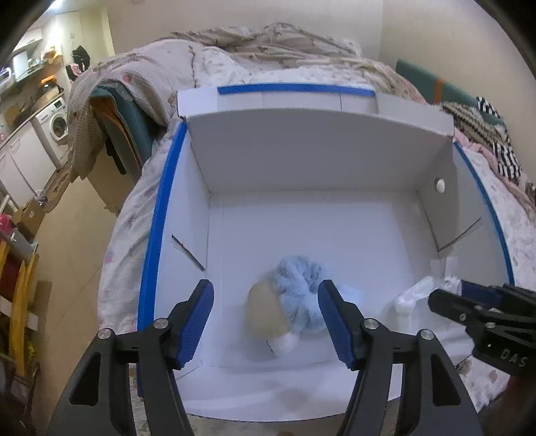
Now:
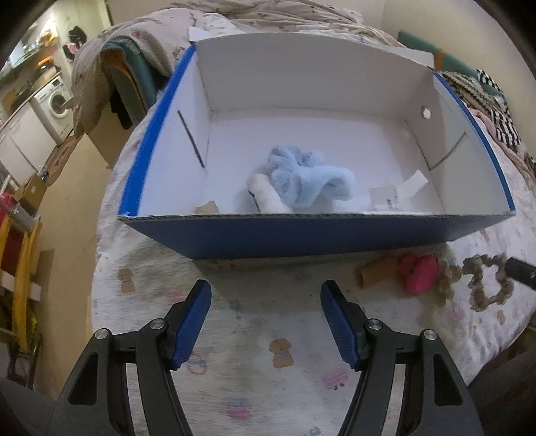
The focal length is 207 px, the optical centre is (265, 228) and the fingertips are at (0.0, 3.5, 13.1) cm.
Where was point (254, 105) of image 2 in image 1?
[256, 186]
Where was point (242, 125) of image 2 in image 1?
[244, 214]
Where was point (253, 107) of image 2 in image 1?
[255, 188]
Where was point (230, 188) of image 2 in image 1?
[233, 297]
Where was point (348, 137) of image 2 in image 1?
[357, 225]
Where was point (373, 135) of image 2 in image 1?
[383, 218]
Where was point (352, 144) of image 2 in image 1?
[361, 235]
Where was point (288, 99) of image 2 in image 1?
[294, 179]
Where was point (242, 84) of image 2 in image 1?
[243, 167]
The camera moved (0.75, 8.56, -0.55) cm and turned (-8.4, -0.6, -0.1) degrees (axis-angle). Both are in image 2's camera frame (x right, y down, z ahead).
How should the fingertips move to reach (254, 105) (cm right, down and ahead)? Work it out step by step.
Same point in image 1: (256, 186)
Lens distortion: too large to triangulate
Depth by eye ≈ 25.8 cm
Right of the camera ≈ -1.7 cm
Down from the camera ≈ -17.5 cm
From the fingertips = (right, down, depth) − fingertips = (-1.7, -17.5, 25.8) − (0.0, 3.5, 13.1) = (-1.7, -21.0, 12.7) cm
Is that point where the fingertips would close? no
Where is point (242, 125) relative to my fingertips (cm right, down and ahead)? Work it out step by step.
Same point in image 1: (244, 214)
Lens distortion: too large to triangulate
Depth by eye ≈ 25.3 cm
Right of the camera ≈ -3.1 cm
Down from the camera ≈ -13.8 cm
From the fingertips = (right, down, depth) − fingertips = (-3.1, -13.8, 25.3) − (0.0, 3.5, 13.1) = (-3.1, -17.3, 12.2) cm
Is that point where the fingertips would close? no
